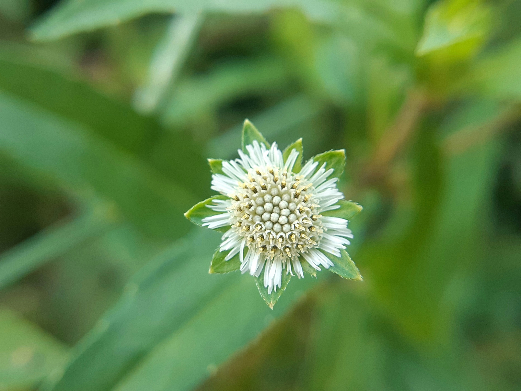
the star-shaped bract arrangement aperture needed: 1.2 centimeters
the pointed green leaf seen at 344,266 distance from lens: 3.8 centimeters
